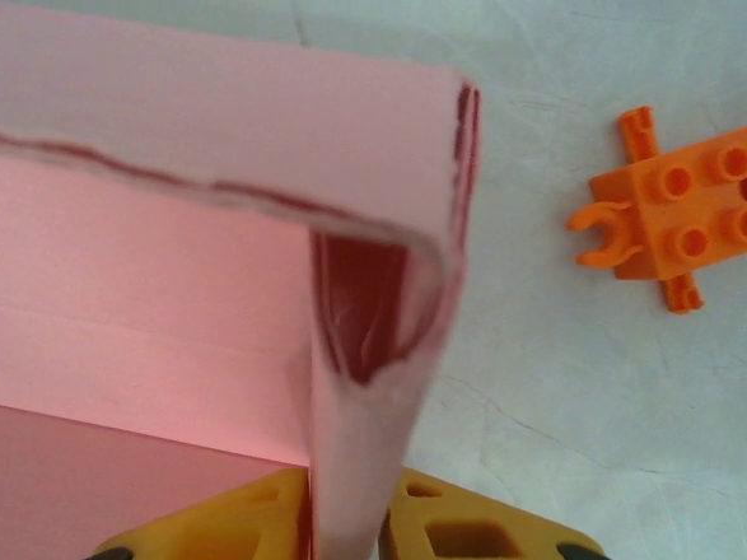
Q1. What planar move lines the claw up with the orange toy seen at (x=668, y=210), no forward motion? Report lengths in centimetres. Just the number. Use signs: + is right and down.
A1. (8.5, -3.8)

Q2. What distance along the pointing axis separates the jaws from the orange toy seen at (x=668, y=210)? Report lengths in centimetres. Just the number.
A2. 5.9

